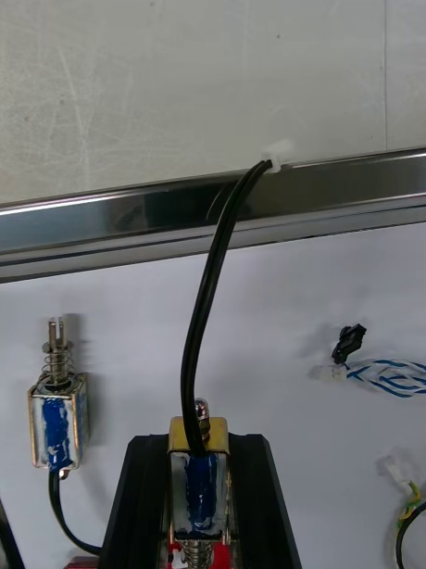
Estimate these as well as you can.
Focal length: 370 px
Question: From the camera, how far is the metal tray located at (293, 192), in millimeters?
Answer: 88

Question: From the camera, how far is the point at (361, 395), in millimeters?
Answer: 139

Question: Please report the distance between the lens and the point at (408, 257). (in millimeters)
Answer: 126

Question: Is it the point at (195, 493) or the point at (362, 399) that's closer to the camera?
Answer: point at (195, 493)

Question: Less than 50 mm between the lens and the point at (56, 94)?
Answer: No.

Question: The point at (271, 247): more than 200 mm from the lens or not?
Answer: No.

Question: So how far away from us is the point at (107, 281) in this picture, in millimeters?
Answer: 120

